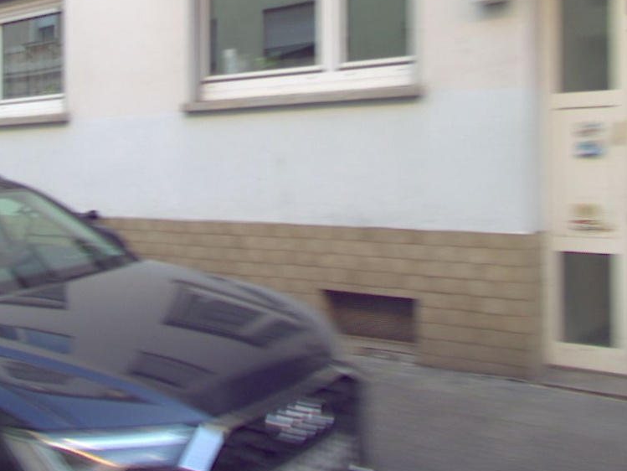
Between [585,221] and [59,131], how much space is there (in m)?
4.70

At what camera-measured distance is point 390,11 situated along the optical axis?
11.5 meters

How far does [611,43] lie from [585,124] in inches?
20.1

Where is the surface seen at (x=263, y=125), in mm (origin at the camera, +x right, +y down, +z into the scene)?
(-401, -834, 6526)

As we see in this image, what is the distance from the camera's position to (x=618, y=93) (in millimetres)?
5542

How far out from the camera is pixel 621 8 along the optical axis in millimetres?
6197

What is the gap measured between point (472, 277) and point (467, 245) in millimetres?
206

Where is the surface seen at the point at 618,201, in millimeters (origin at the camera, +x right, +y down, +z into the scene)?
(1836, -220, 5584)

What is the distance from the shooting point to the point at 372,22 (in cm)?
1135

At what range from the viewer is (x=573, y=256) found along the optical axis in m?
5.77

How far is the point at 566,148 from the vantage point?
5.73m

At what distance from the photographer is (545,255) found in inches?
219

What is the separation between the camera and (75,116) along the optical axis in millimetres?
7618

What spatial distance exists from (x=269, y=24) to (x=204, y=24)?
3024mm

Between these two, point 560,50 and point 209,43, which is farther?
point 209,43

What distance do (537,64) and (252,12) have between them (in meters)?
4.63

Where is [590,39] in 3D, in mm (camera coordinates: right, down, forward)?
(1746, -1234, 5712)

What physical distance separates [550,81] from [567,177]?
0.61 metres

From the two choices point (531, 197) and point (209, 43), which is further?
point (209, 43)

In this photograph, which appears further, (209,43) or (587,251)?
(209,43)

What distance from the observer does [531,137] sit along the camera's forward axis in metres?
5.51
